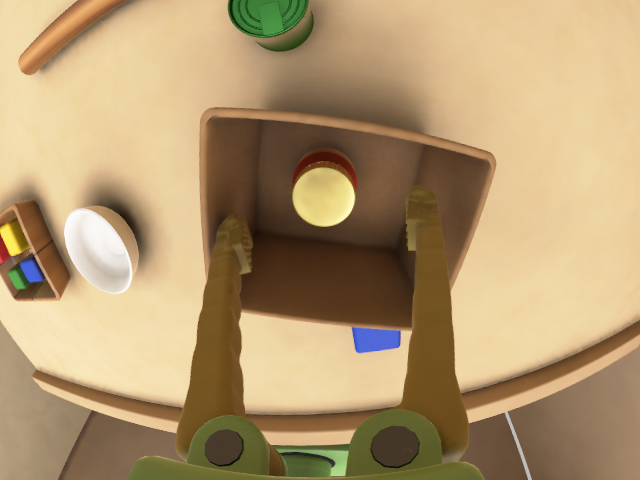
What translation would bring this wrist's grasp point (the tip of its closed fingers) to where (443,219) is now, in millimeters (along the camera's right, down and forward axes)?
(82, 0, 10)

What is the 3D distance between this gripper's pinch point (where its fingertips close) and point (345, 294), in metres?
0.067

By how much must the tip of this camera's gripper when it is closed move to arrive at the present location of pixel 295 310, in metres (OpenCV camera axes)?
(-0.020, 0.062, 0.014)

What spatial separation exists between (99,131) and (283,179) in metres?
0.218

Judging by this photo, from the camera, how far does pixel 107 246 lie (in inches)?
11.24

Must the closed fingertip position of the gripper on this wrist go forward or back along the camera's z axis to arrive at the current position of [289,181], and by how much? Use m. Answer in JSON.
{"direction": "forward", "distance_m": 0.074}

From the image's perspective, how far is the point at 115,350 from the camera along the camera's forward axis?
1.316 feet

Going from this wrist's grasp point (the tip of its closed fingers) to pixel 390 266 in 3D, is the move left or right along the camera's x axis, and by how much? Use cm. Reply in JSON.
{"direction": "right", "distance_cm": 6.0}

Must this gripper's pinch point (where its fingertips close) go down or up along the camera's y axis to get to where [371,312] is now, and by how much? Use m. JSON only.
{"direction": "down", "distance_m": 0.066}

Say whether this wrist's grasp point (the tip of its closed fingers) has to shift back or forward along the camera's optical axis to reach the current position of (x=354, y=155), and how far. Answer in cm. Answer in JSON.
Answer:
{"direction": "forward", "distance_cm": 6.1}

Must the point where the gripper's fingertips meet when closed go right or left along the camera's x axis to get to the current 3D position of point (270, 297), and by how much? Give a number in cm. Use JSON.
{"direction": "left", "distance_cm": 3.9}

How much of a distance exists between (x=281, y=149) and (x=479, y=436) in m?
2.598

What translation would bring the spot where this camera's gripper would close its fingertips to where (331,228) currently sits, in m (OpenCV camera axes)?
(0.007, 0.003, 0.094)

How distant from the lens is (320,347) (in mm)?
353

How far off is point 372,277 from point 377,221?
5.9cm

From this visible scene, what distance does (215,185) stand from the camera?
0.505ft

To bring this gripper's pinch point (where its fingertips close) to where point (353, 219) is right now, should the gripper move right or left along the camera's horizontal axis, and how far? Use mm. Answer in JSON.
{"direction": "right", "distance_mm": 27}

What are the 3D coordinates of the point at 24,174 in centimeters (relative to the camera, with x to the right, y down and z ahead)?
(-43.8, -9.7, 24.5)

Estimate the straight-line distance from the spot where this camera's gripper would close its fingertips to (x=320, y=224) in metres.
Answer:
0.027

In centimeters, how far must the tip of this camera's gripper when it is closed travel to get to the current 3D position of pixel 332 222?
2.6
